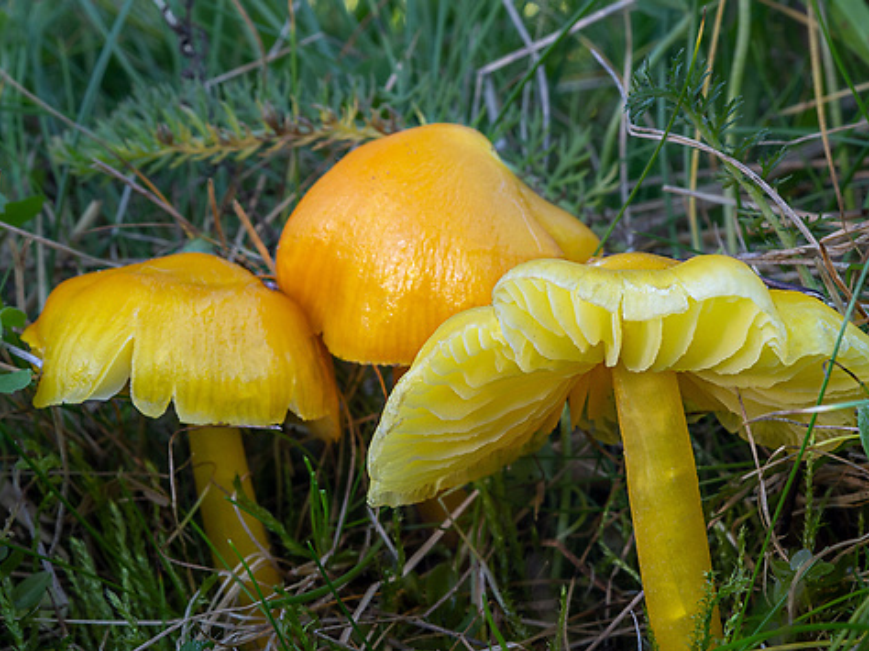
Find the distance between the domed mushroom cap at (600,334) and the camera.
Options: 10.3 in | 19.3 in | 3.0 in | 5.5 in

5.5 in

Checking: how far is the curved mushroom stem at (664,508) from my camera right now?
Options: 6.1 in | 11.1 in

6.1 in

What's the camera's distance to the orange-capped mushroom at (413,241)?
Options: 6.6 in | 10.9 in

6.6 in

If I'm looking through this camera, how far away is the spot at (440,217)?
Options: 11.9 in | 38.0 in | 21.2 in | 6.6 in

6.6 in

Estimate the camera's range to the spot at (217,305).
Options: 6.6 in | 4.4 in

6.6 in

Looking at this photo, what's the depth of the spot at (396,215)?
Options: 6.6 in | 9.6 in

6.6 in

